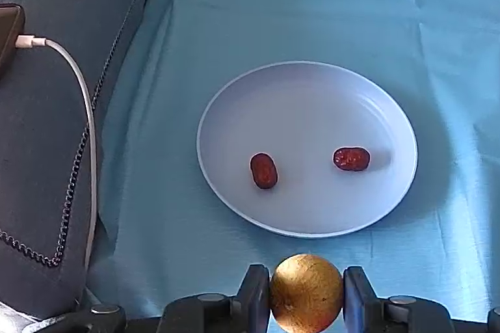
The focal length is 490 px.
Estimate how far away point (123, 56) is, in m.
0.491
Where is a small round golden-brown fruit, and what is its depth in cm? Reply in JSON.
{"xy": [306, 281], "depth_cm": 14.0}
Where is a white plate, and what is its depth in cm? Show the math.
Pixel: (288, 111)
Endpoints: (197, 149), (417, 149)
Apparent size = 417 - 197 = 220 px
Physical size ≈ 19.8 cm
Depth = focal length * physical size / apparent size = 490 * 19.8 / 220 = 44.1 cm
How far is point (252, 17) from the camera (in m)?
0.561
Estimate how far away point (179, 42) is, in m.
0.512
